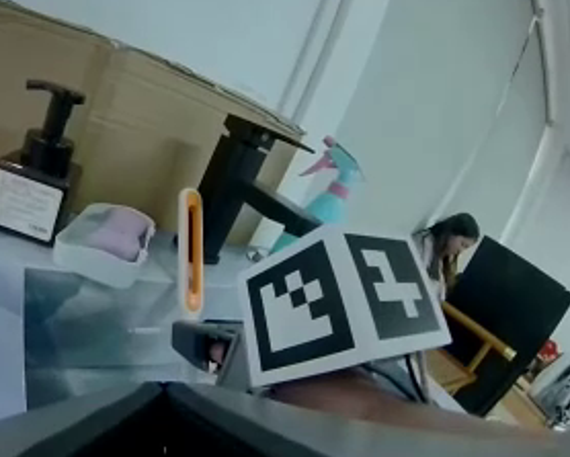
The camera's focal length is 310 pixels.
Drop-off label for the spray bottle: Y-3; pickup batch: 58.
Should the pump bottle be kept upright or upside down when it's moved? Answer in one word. Upright
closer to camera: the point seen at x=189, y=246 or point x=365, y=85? point seen at x=189, y=246
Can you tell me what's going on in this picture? A tilted view shows a sink area with a black faucet, bottles and a soap dish, a cube with black-and-white markers in front, and a person with long dark hair in the background.
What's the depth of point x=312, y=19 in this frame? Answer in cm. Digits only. 45.5
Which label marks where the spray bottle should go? It should go to Y-3.
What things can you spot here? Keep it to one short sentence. I can see a black pump bottle, a soap dish, a black faucet, a spray bottle, a marker cube, cardboard and a person.
